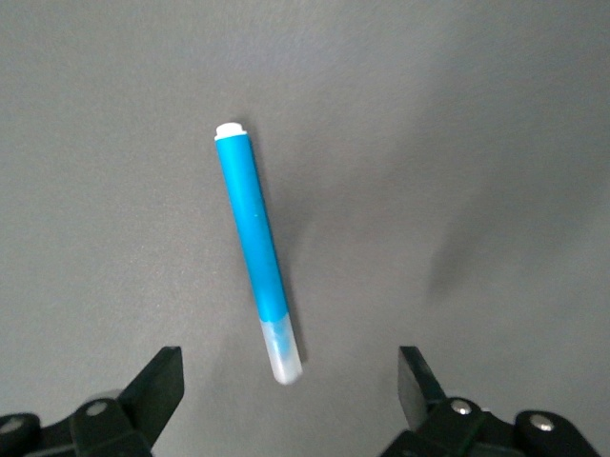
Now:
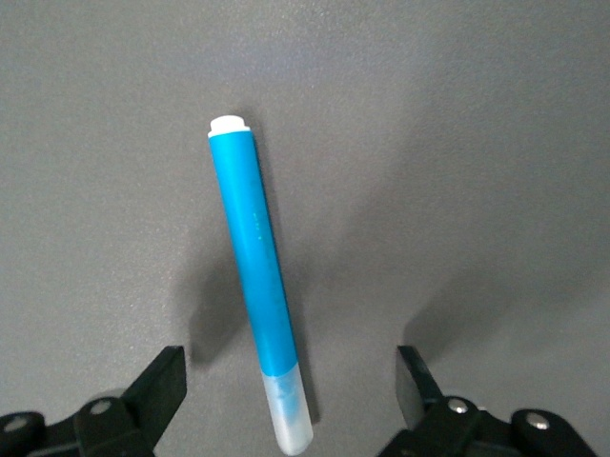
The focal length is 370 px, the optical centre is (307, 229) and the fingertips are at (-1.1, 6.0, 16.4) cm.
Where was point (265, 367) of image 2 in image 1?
[262, 314]
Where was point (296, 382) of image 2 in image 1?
[287, 327]
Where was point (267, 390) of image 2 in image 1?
[264, 333]
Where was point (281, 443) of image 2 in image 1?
[277, 376]
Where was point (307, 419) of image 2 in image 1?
[296, 357]
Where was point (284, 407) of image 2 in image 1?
[278, 345]
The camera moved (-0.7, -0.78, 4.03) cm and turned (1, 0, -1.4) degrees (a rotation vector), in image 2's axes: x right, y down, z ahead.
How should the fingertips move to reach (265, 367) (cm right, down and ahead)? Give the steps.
In image 1: (262, 314)
Lens distortion: small
Corrected for the turn = (262, 314) rotated by (-1, 0, 1.4) degrees = (260, 320)
Parallax in y = 320 − 367 = -47 px
Pixels from centre = 320 − 229 = 91 px
Depth = (focal length × move down − pixels from centre × move ahead) ÷ parallax = (370 × (-0.78) − 91 × 4.03) ÷ (-47) = (-288.6 − 366.73) ÷ (-47) = -655.33 ÷ (-47) = 13.9 cm
Right of the camera = (x − centre x) × depth ÷ focal length = (265 − 307) × 13.9 ÷ 370 = -1.6 cm
Down from the camera = (y − centre y) × depth ÷ focal length = (367 − 229) × 13.9 ÷ 370 = 5.2 cm
From the fingertips = (right, down, depth) − fingertips = (-1.6, 5.2, 13.9) − (-1.1, 6.0, 16.4) = (-0.5, -0.8, -2.5) cm
Between the fingers? maybe
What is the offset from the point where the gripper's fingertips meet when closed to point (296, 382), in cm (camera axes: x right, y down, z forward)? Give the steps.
In image 1: (287, 327)
Lens distortion: small
Corrected for the turn = (287, 327) rotated by (-1, 0, 1.4) degrees = (284, 333)
Parallax in y = 333 − 382 = -49 px
Pixels from centre = 333 − 229 = 104 px
Depth = (focal length × move down − pixels from centre × move ahead) ÷ parallax = (370 × (-0.78) − 104 × 4.03) ÷ (-49) = (-288.6 − 419.12) ÷ (-49) = -707.72 ÷ (-49) = 14.4 cm
Right of the camera = (x − centre x) × depth ÷ focal length = (296 − 307) × 14.4 ÷ 370 = -0.4 cm
Down from the camera = (y − centre y) × depth ÷ focal length = (382 − 229) × 14.4 ÷ 370 = 6.0 cm
From the fingertips = (right, down, depth) − fingertips = (-0.4, 6.0, 14.4) − (-1.1, 6.0, 16.4) = (0.7, 0.0, -2.0) cm
Between the fingers? yes
